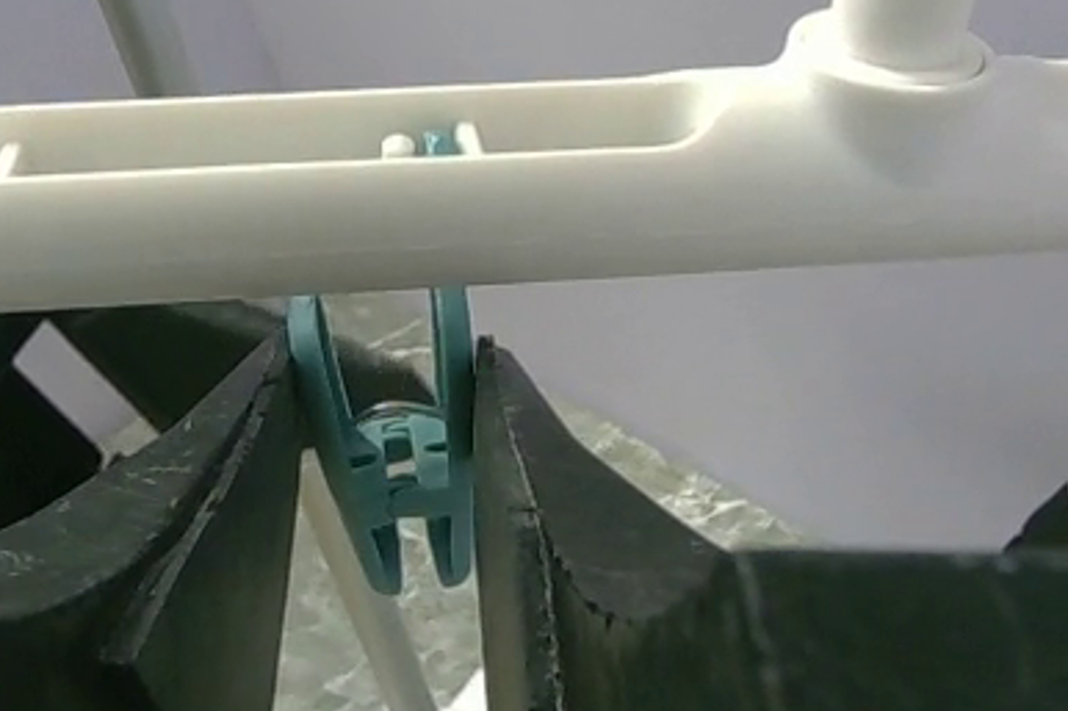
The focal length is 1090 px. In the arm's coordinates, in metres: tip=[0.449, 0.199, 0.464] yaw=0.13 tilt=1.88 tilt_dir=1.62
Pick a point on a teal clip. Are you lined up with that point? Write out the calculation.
Teal clip: at (399, 463)
Where the gripper would land, going straight down: (386, 369)
Gap right in the picture ≈ -0.001 m
Gap up in the picture ≈ -0.007 m
Picture right, in the arm's axes = (cos(yaw), sin(yaw)) = (cos(0.13), sin(0.13)) = (0.992, 0.130)
Picture up, in the arm's axes = (-sin(yaw), cos(yaw)) = (-0.130, 0.992)
Move = gap right × picture right + gap up × picture up = -0.001 × (0.992, 0.130) + (-0.007) × (-0.130, 0.992) = (0.000, -0.007) m
New position = tip + move = (0.449, 0.199) + (0.000, -0.007) = (0.449, 0.192) m
Distance to move = √(0.000² + (-0.007)²) = 0.007 m
Lined up (within 0.02 m)? 0.007 < 0.02, so yes
